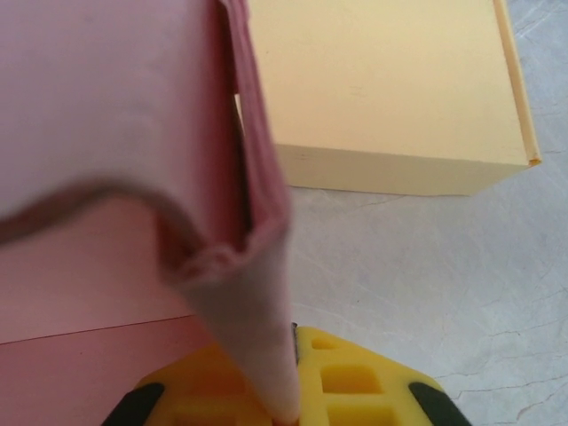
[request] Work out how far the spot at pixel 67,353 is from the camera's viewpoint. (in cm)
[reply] 13.9
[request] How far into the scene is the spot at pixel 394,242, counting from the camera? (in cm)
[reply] 18.3
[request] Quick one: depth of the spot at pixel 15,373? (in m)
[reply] 0.135
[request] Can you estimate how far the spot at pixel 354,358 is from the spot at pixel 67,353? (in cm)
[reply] 12.4
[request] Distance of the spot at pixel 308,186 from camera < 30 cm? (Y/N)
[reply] Y.
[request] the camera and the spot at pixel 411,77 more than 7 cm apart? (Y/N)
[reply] Y.
